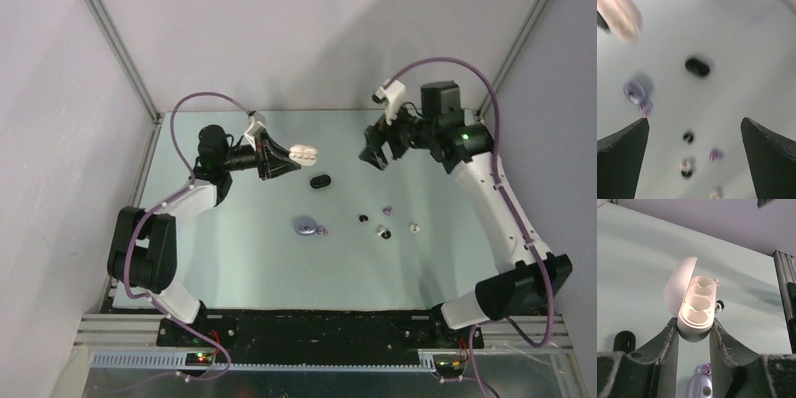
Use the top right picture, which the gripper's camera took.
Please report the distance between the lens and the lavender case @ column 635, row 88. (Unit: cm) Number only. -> 43.0
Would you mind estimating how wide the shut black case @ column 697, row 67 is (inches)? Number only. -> 1.4
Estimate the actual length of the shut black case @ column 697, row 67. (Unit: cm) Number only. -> 6.3
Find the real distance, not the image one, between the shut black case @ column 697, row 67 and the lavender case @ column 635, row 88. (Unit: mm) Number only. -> 160
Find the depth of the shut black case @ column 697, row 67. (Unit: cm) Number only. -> 44.1
